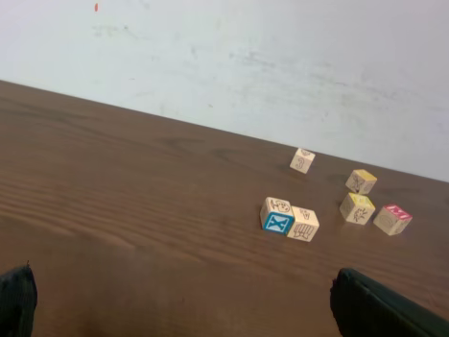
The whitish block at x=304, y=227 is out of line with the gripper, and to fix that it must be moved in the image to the left.
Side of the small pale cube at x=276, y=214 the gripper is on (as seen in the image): left
